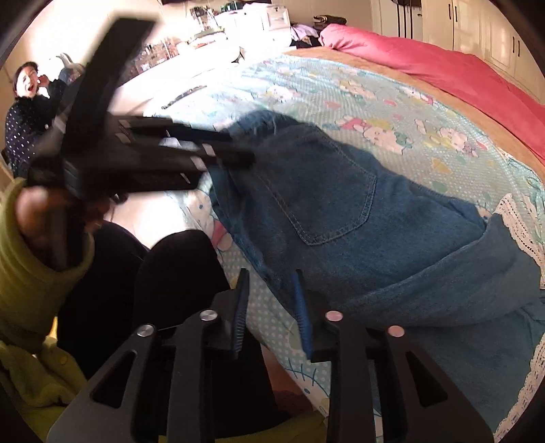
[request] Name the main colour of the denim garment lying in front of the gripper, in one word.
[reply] Blue
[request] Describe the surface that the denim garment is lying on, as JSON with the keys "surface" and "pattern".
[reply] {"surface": "cloth-covered table or bed", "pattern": "floral"}
[request] What distance is the pants at (341, 211) from the camera at, in cm?
[reply] about 17.3 cm
[request] Checking: how far is the pants at (341, 211) from the spot at pixel (318, 49), in cm?
[reply] about 98.1 cm
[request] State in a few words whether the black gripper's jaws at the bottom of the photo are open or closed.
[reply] Open, with nothing between them
